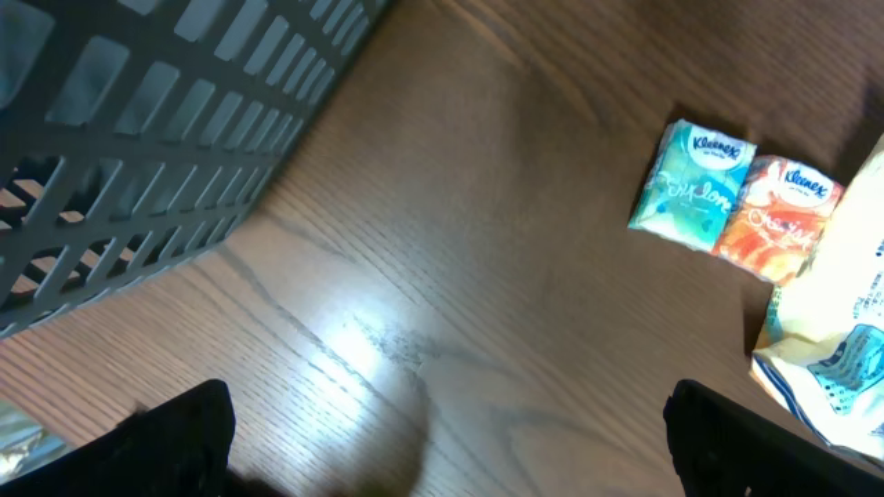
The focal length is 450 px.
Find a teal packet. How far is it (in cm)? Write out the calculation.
Pixel: (705, 159)
Opposite edges: (673, 239), (713, 130)
Size in the image = sqrt((713 - 673)^2 + (239 - 130)^2) = 116 px
Physical size: about 7.3 cm
Distance = focal length * physical size / size in the image = 450 * 7.3 / 116 = 28.3 cm
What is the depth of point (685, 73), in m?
0.30
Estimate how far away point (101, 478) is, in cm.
6.1
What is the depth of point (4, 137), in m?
0.10
